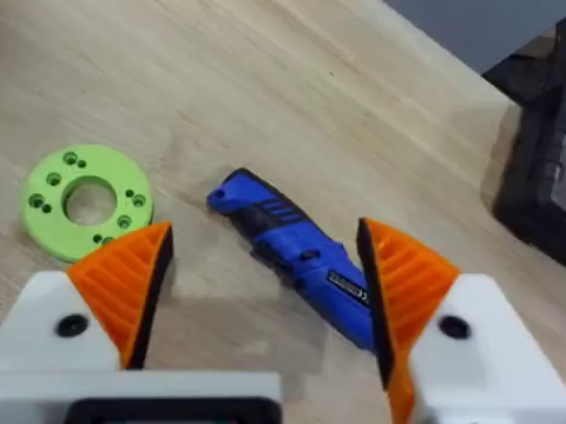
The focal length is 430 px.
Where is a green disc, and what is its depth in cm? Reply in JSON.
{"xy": [81, 164], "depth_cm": 32.1}
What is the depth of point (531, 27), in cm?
121.8
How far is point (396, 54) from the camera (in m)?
0.461
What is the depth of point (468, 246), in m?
0.434
